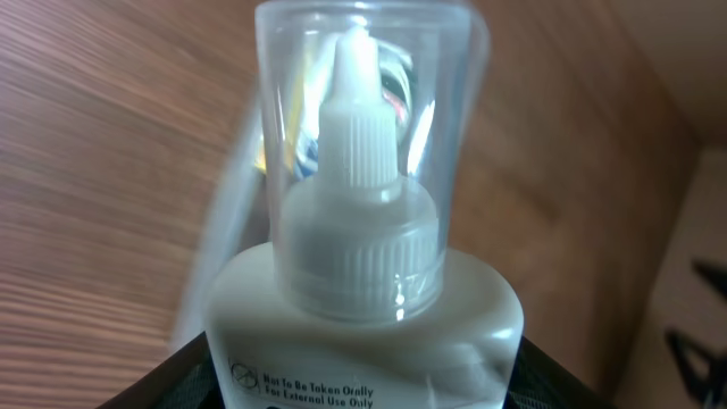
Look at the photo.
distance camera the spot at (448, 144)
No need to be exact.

38 centimeters

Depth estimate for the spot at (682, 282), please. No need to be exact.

68 centimeters

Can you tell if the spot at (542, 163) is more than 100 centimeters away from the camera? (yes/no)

no

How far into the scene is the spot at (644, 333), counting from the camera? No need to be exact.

69 centimeters

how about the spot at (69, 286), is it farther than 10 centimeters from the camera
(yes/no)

yes

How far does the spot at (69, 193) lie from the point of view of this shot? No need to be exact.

23 centimeters

